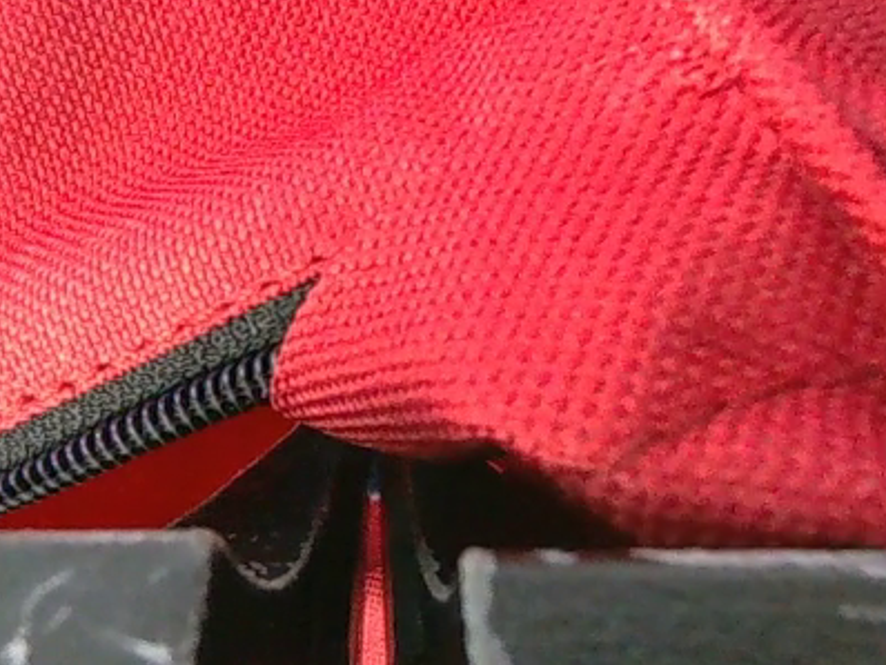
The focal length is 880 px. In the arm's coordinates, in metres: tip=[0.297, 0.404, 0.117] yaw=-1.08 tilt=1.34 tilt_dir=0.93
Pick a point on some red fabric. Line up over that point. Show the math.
Red fabric: at (617, 92)
Going straight down, the gripper lands at: (376, 372)
Offset right in the image ≈ 0.068 m
Offset up in the image ≈ 0.025 m
Image right, in the arm's axes = (cos(yaw), sin(yaw)) = (cos(-1.08), sin(-1.08)) = (0.471, -0.882)
Image up, in the arm's axes = (-sin(yaw), cos(yaw)) = (0.882, 0.471)
Move = offset right × image right + offset up × image up = 0.068 × (0.471, -0.882) + 0.025 × (0.882, 0.471) = (0.054, -0.048) m
Target = tip + move = (0.297, 0.404) + (0.054, -0.048) = (0.351, 0.356) m
Length of the move = √(0.054² + (-0.048)²) = 0.072 m
Lined up to begin with (within 0.02 m)? 0.072 ≥ 0.02, so no
